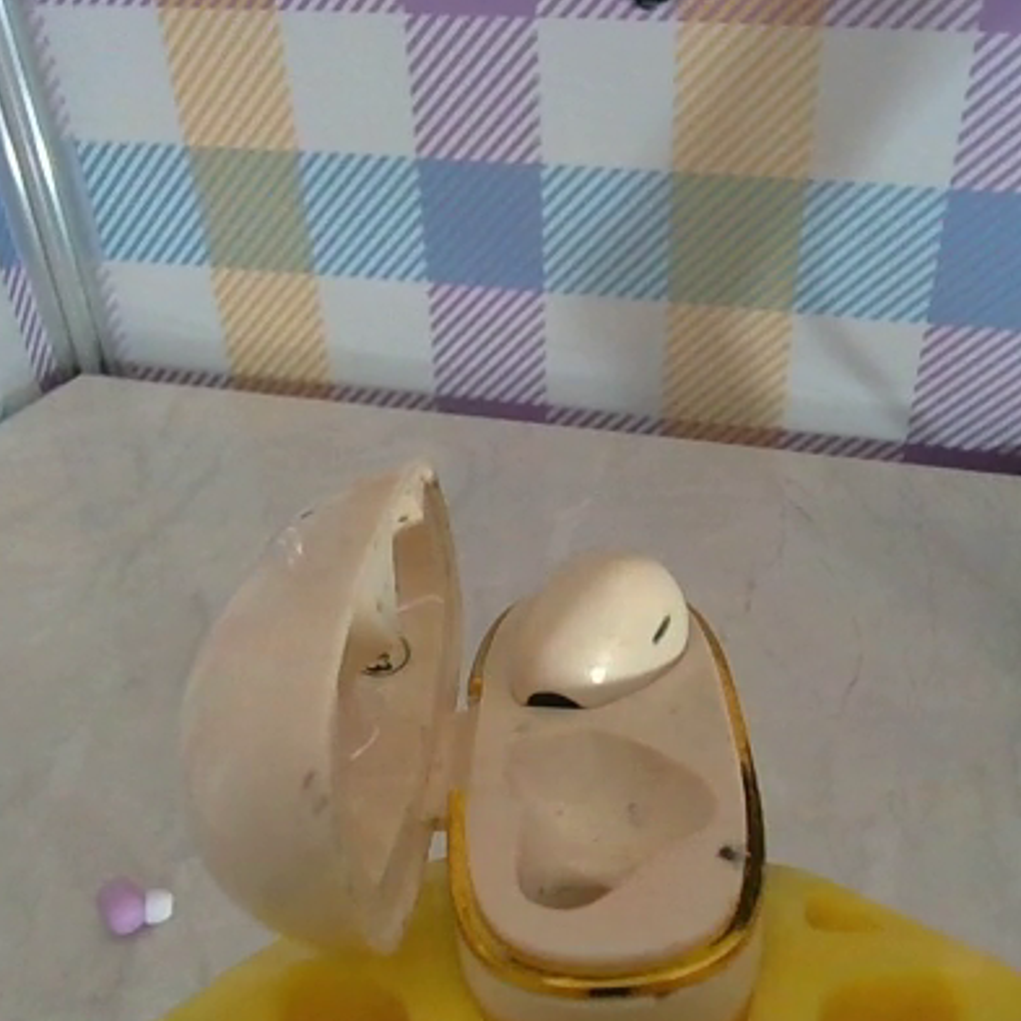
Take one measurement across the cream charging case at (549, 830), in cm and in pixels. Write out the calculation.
True size ≈ 4.6 cm
Edges: (255, 571), (744, 1002)
Apparent size = sqrt((744 - 255)^2 + (1002 - 571)^2) = 652 px
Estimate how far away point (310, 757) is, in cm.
6.3
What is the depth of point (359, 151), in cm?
70.2
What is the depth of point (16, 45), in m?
0.69
